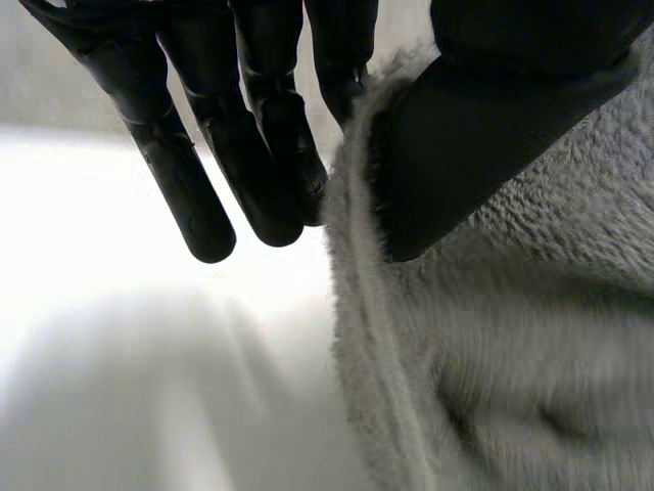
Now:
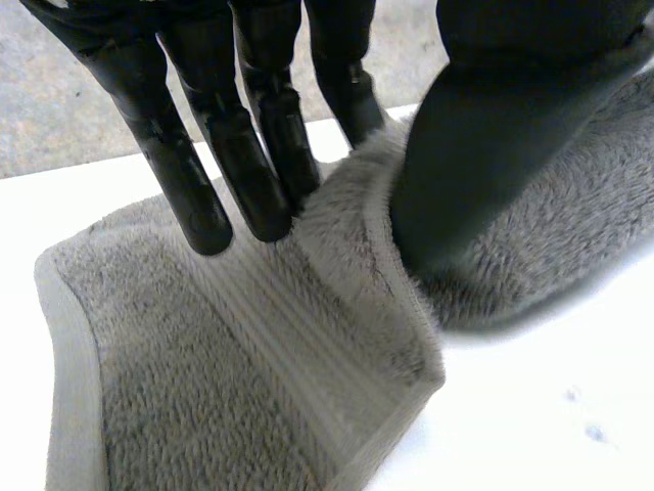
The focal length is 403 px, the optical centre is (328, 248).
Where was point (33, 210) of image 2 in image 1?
out of view
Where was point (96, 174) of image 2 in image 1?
[12, 153]
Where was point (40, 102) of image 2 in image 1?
out of view
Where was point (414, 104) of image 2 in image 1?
hidden
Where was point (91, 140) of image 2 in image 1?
[22, 112]
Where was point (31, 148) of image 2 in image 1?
out of view
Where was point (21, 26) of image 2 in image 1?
out of view
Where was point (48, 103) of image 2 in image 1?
out of view
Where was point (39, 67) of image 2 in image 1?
out of view
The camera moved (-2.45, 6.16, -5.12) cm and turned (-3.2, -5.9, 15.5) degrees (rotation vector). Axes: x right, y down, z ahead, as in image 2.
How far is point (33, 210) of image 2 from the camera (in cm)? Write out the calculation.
Match in image 1: out of view, so can't triangulate
Estimated depth ≈ 47.8 cm
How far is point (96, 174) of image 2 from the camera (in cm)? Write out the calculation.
Match in image 1: (12, 153)
Lens distortion: small
Without the rotation = (12, 153) rotated by (3.2, 5.9, -15.5) degrees = (56, 215)
Disparity in y = 215 - 174 = 41 px
Pixels from centre = 215 - 248 = -33 px
Depth = (focal length × move down - pixels from centre × move ahead) / disparity = (403 × 6.16 - (-33) × (-5.12)) / 41 = (2482.48 - 168.96) / 41 = 2313.52 / 41 = 56.4 cm
